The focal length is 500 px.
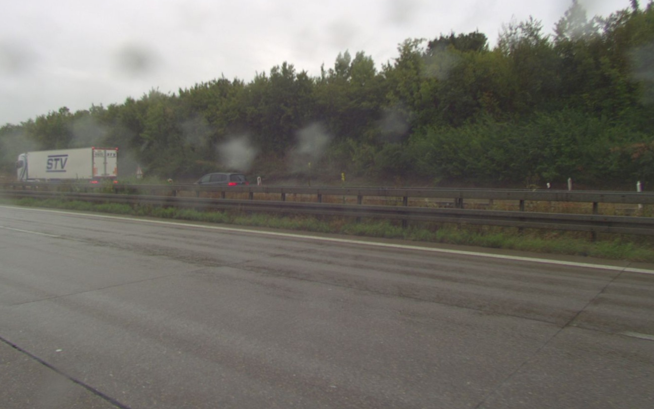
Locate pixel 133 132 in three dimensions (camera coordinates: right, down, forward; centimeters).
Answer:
(-2651, -945, 6518)

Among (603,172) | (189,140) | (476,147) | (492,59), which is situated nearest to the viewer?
(603,172)

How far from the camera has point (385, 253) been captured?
1199 cm

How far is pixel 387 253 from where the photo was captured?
11.9m

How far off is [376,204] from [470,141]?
2409 centimetres

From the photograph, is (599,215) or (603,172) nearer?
(599,215)

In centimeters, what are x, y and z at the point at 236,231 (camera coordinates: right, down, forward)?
(-237, 67, 1271)

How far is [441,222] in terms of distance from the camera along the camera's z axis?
12.3 meters

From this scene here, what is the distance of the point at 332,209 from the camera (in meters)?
13.2

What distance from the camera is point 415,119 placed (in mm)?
41094

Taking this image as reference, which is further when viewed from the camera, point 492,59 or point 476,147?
point 492,59

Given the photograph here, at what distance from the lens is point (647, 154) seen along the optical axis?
29.5 m

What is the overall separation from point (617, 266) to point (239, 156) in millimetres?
47088

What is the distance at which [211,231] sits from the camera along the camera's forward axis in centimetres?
1301

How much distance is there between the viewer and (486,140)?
114 ft

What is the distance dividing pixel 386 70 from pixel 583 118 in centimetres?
1890

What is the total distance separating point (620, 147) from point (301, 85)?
2855 cm

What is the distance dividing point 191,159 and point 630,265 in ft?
167

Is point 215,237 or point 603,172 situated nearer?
point 215,237

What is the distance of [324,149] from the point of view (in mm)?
46884

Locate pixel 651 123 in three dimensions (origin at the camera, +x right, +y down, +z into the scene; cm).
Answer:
(2032, -499, 3286)

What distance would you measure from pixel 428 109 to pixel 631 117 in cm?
1377

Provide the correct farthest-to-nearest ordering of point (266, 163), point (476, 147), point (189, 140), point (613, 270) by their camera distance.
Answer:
1. point (189, 140)
2. point (266, 163)
3. point (476, 147)
4. point (613, 270)
